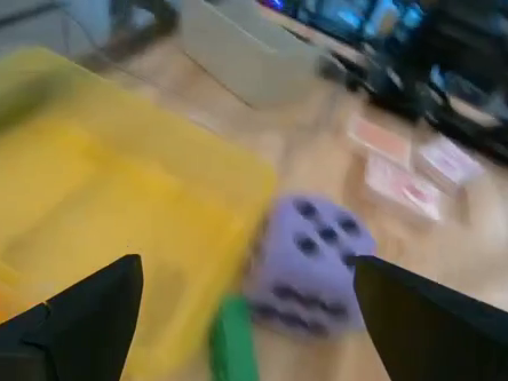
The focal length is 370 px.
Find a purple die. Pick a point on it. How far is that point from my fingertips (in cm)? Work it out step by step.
Where the fingertips would meet: pixel (255, 274), depth ≈ 11.0 cm
Purple die: pixel (301, 295), depth ≈ 24.3 cm
Forward = object depth - fingertip depth = 24.3 - 11.0 = 13.3 cm
Right of the fingertips ≈ 4.3 cm
Down from the fingertips ≈ 3.7 cm
Distance = √(forward² + right² + down²) = √(13.3² + 4.3² + 3.7²) = 14.5 cm
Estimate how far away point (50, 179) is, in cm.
32.1
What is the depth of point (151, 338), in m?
0.257
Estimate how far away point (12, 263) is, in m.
0.262
